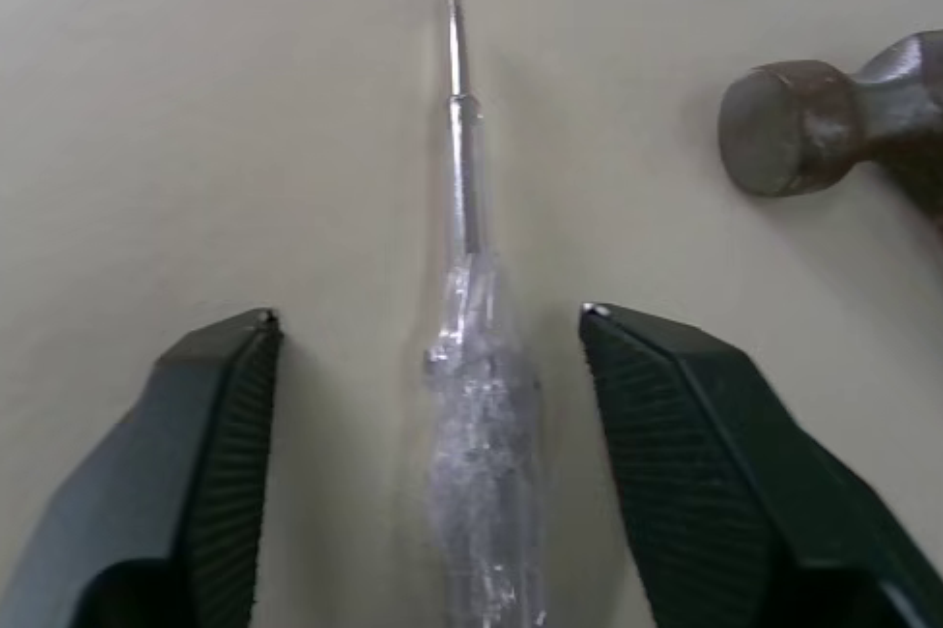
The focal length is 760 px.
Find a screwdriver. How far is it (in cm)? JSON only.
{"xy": [474, 453], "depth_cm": 9.6}
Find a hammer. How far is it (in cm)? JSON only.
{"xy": [860, 134], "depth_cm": 10.8}
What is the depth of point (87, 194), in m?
0.107
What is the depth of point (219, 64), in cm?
11.8
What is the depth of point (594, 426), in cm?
9.9
